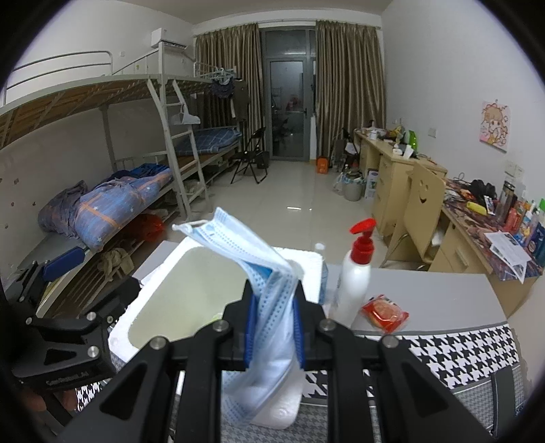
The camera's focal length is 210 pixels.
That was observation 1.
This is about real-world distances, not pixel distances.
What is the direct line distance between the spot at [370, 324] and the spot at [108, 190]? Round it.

1.5 metres

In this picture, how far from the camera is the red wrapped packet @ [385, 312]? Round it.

0.3 metres

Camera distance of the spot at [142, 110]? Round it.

2.1 metres

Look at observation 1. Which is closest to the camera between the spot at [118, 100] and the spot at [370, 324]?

the spot at [370, 324]

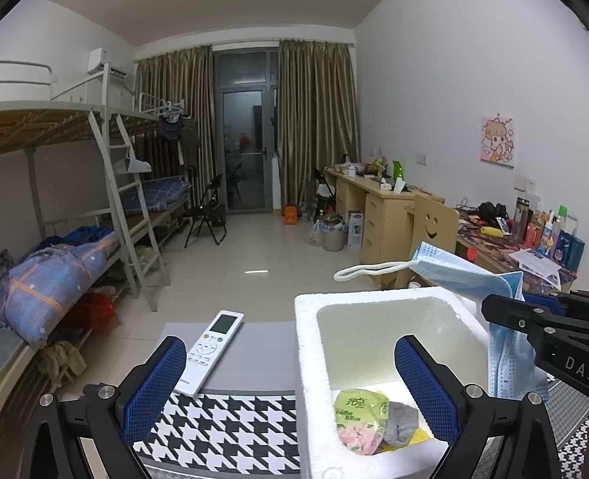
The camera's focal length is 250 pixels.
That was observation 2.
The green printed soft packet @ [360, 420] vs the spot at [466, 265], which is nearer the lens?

the spot at [466, 265]

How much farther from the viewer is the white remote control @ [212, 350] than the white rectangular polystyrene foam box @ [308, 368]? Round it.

0.2 metres

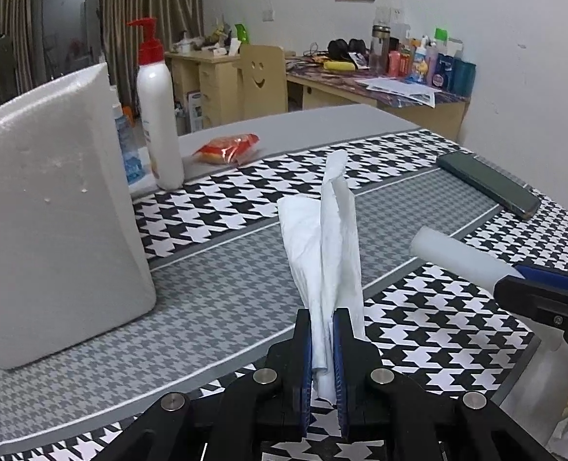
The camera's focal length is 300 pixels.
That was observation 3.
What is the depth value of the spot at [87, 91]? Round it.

0.1 metres

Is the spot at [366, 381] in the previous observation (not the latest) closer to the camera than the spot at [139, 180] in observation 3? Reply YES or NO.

YES

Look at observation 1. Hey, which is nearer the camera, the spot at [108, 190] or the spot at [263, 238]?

the spot at [108, 190]

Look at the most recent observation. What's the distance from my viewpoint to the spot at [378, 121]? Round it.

0.5 metres

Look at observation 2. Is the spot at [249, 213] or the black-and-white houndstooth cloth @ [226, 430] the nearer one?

the black-and-white houndstooth cloth @ [226, 430]

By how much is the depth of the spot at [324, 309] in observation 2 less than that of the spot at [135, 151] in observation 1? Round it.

1.9 metres

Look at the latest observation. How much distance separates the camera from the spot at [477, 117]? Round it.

0.9 metres

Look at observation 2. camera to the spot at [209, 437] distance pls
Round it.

0.2 metres

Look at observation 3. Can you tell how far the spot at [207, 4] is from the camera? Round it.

2.6 metres

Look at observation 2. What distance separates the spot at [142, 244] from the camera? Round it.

2.2 metres

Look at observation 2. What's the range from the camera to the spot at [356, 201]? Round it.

2.5 metres

